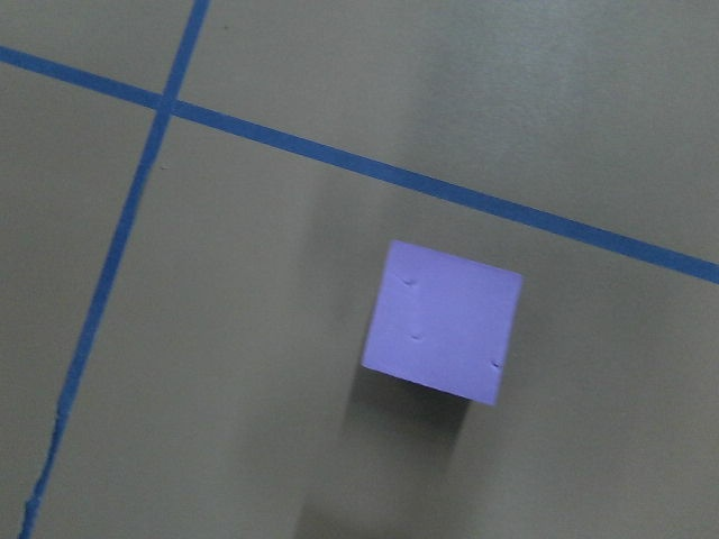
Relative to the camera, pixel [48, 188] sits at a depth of 32.8 centimeters.
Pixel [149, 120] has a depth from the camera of 32.4 centimeters.
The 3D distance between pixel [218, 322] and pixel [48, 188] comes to 14.2 centimeters.
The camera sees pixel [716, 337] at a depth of 28.0 centimeters.
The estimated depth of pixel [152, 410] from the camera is 31.0 centimeters.
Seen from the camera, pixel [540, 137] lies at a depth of 29.8 centimeters.
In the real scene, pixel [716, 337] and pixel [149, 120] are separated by 35.3 centimeters, point to point.
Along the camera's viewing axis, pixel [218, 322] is 31.0 centimeters out.
